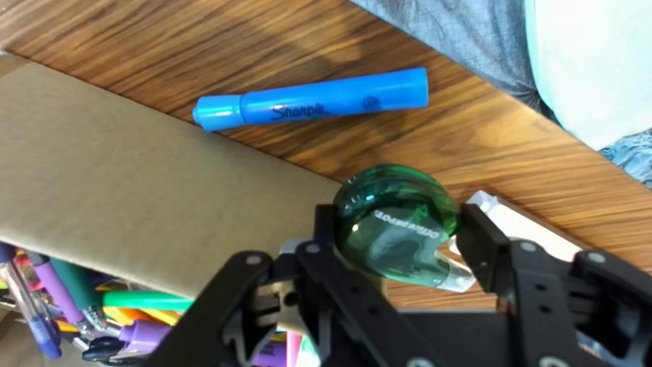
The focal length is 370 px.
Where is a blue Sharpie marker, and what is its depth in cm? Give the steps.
Pixel: (388, 90)
Opposite edges: (193, 115), (427, 86)
Size in pixels = √((427 - 193)² + (115 - 86)²) = 236 px
Physical size ≈ 11.9 cm
Distance from the camera = focal length × physical size / size in pixels = 370 × 11.9 / 236 = 18.7 cm
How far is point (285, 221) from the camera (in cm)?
18.5
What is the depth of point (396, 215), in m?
0.145
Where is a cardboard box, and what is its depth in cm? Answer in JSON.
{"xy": [139, 197], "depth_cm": 16.2}
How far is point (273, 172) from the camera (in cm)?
21.1
